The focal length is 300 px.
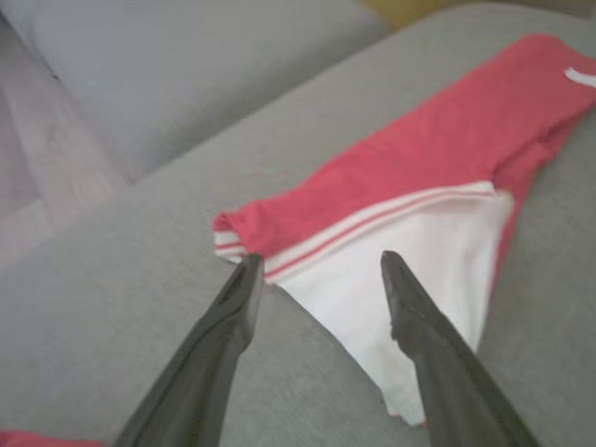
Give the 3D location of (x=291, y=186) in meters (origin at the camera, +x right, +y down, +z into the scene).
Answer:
(-0.005, -0.032, 0.266)

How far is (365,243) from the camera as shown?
195 millimetres

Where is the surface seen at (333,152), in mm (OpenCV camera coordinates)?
(34, -67, 287)

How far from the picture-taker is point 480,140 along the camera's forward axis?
22.6cm

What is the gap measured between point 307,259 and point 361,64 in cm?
33.4

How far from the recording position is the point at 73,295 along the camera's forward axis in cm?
24.0

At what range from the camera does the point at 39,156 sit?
115.7 centimetres

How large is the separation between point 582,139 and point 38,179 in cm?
138.8

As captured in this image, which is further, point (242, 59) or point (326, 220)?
point (242, 59)

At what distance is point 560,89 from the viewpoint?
0.877ft

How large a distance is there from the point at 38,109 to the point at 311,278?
1793mm

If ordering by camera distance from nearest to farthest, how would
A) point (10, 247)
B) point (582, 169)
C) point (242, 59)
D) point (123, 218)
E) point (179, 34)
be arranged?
point (582, 169)
point (123, 218)
point (242, 59)
point (179, 34)
point (10, 247)

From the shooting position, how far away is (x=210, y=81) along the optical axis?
504 millimetres

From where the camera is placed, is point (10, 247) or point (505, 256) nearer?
point (505, 256)

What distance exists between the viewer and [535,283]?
179 mm

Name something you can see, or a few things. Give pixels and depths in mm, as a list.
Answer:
- garment (451, 136): 233 mm

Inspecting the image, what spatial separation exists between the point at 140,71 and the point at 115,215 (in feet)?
1.270

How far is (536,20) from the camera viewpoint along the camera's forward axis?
0.447 meters
